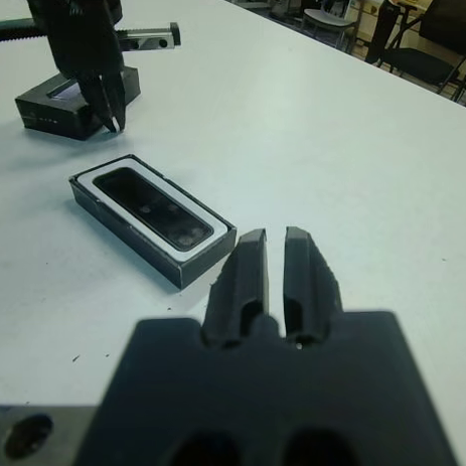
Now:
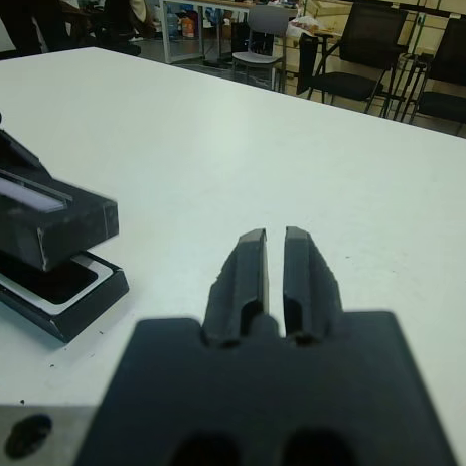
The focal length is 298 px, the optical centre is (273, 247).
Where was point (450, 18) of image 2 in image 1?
out of view
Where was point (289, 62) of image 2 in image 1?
[362, 29]
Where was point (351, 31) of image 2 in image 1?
[438, 7]
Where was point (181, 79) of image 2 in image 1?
[268, 31]
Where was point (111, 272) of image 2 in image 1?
[225, 230]
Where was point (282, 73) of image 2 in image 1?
[351, 40]
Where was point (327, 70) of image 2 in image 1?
[402, 45]
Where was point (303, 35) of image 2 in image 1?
[385, 2]
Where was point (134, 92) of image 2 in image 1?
[222, 37]
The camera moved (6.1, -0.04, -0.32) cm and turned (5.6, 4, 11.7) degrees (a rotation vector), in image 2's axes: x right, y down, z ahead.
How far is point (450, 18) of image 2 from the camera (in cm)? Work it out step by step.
Match in image 1: out of view, so can't triangulate
Estimated depth: about 208.5 cm
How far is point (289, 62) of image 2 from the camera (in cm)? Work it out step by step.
Match in image 1: (362, 29)
Lens distortion: small
Corrected for the turn = (362, 29) rotated by (-5.6, -4, -11.7) degrees = (296, 63)
Parallax in x = 296 - 289 = 7 px, too small to triangulate
Estimated depth: about 264.6 cm
